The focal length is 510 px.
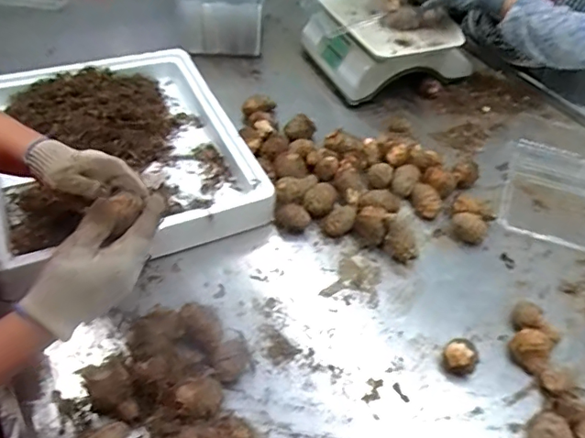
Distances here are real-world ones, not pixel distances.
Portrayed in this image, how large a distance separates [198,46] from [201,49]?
0.011 metres

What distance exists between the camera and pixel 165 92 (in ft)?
3.105

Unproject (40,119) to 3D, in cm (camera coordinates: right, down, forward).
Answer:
(-40.9, -16.2, 82.9)

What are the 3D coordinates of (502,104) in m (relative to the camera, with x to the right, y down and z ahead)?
(0.417, -0.226, 1.011)

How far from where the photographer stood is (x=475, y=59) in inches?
44.42

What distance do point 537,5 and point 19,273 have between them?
946mm

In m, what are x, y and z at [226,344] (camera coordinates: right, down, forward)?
(-0.079, 0.150, 0.607)

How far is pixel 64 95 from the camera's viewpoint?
861 mm

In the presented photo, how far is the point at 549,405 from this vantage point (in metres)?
0.612

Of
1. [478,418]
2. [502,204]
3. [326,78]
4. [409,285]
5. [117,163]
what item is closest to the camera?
[117,163]

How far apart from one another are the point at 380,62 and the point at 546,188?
14.22 inches

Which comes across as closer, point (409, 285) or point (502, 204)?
point (409, 285)

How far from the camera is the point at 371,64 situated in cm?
94.4

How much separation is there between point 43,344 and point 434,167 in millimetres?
614

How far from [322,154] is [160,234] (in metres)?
0.302

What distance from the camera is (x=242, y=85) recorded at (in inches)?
39.94

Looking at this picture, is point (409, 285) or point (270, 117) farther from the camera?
point (270, 117)

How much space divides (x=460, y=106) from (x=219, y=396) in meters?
0.736

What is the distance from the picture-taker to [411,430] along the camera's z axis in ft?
1.914

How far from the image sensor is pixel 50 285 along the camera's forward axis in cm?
45.5

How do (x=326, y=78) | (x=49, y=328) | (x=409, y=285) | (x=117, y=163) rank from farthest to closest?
(x=326, y=78), (x=409, y=285), (x=117, y=163), (x=49, y=328)

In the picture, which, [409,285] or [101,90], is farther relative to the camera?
[101,90]

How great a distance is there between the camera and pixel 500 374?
2.092 ft
